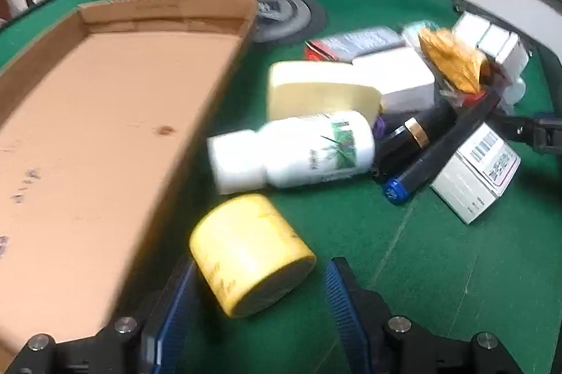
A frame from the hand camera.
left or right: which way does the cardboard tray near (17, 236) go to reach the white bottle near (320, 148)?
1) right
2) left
1)
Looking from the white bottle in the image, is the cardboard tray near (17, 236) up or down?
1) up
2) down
2)
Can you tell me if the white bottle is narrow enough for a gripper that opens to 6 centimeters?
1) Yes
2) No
1)
